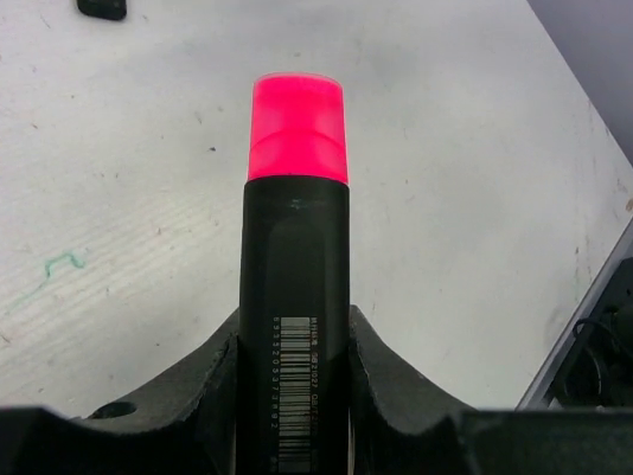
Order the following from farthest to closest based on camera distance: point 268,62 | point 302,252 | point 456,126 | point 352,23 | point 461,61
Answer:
point 461,61 > point 456,126 > point 352,23 > point 268,62 > point 302,252

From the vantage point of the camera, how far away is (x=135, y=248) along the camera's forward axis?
0.221m

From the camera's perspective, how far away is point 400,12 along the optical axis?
15.29 inches

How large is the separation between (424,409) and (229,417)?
0.128 ft

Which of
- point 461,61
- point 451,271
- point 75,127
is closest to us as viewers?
point 75,127

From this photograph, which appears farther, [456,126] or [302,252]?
[456,126]

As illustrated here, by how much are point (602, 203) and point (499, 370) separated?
25.8cm

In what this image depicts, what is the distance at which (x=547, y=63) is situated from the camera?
0.498 metres

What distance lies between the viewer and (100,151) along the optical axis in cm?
22.7

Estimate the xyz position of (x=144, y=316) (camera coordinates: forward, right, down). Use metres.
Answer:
(0.214, -0.079, 0.036)

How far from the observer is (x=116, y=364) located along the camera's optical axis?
20.2cm

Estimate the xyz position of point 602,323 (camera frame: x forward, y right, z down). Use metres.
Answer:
(0.368, 0.235, 0.071)

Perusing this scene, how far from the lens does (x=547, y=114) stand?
1.516 ft

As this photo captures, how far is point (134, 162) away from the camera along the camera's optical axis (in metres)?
0.234

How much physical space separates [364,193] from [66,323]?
0.609 feet

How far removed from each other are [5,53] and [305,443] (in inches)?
9.00

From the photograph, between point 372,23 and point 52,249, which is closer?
point 52,249

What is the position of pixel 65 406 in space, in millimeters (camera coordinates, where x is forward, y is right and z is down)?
(188, -101, 68)

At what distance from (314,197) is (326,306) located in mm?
26

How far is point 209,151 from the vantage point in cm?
25.7

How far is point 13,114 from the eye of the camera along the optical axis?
213 millimetres

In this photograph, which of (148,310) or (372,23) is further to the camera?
(372,23)

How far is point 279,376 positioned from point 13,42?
0.723ft
